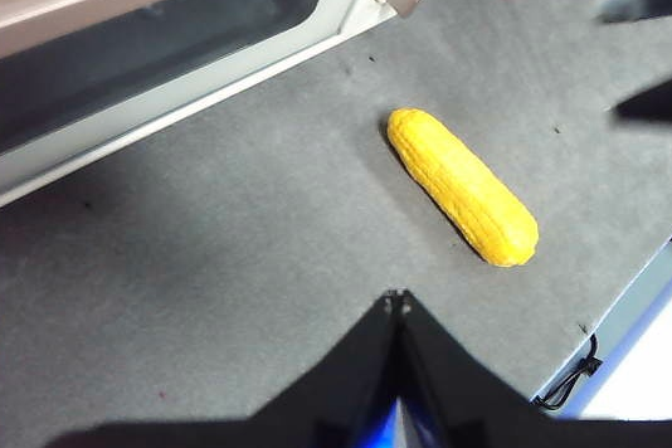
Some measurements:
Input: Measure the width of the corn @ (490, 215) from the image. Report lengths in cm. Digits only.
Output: 4.2
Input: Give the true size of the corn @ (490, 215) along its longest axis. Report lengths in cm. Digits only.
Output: 13.3
